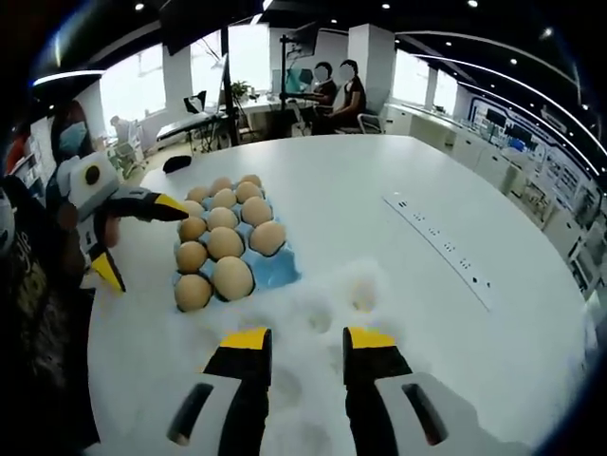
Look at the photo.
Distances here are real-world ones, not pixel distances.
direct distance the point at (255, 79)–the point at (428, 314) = 466.5 centimetres
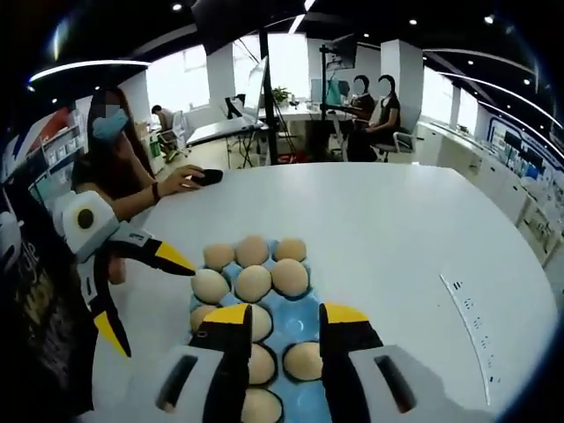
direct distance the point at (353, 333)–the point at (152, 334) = 25.0 centimetres
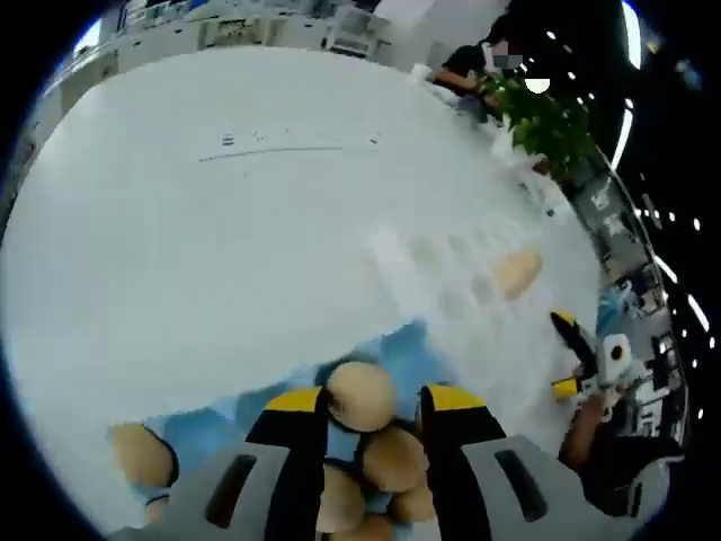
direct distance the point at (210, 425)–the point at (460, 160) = 52.7 centimetres
